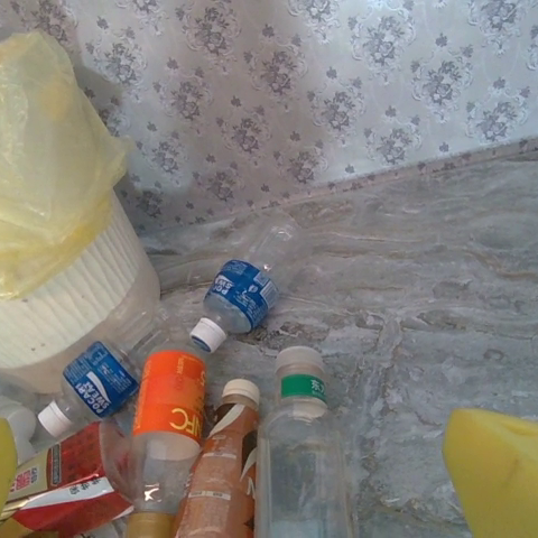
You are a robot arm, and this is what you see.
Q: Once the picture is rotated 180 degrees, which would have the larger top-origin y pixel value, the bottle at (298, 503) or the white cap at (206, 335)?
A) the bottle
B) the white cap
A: B
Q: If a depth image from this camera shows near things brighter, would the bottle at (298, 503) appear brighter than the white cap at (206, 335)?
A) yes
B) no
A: A
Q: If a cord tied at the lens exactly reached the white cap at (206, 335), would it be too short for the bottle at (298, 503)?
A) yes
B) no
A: B
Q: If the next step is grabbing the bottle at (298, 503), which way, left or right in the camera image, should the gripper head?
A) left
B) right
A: B
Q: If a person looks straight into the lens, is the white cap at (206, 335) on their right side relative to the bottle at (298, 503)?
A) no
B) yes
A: B
